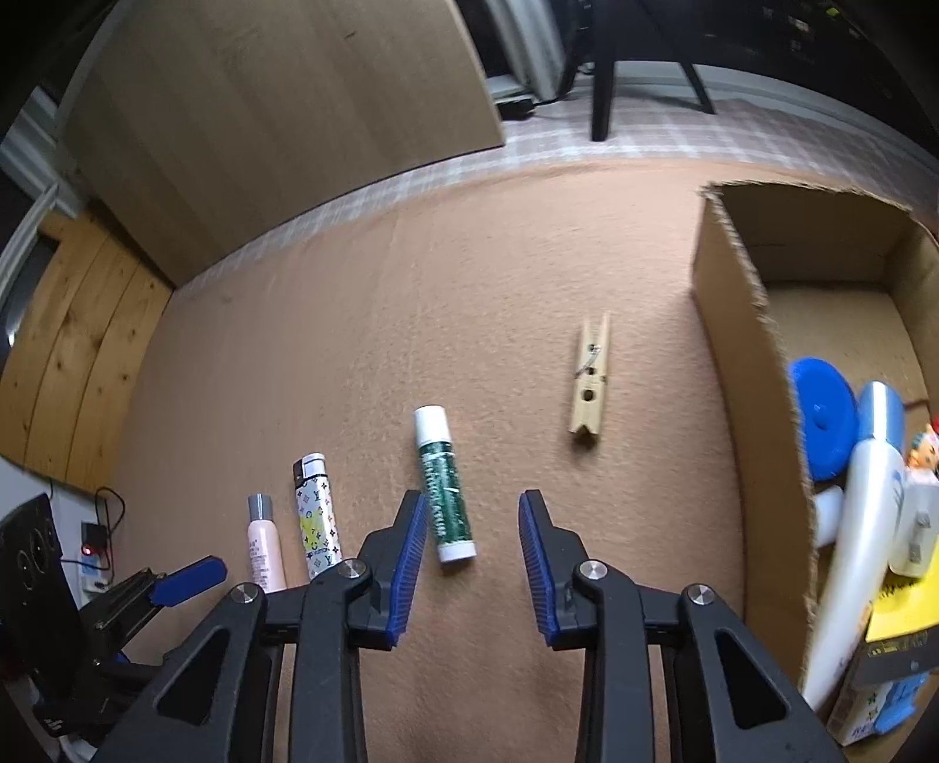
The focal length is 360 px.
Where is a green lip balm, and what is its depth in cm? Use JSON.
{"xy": [444, 483], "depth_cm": 14.7}
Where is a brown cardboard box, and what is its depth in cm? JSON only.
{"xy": [743, 328], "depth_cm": 9.7}
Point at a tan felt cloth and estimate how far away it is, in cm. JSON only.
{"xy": [410, 281], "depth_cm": 21.5}
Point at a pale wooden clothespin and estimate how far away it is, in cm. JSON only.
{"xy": [590, 374], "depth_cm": 14.7}
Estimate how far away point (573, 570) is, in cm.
7.6
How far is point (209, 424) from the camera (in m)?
0.250
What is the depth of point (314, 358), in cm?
22.3
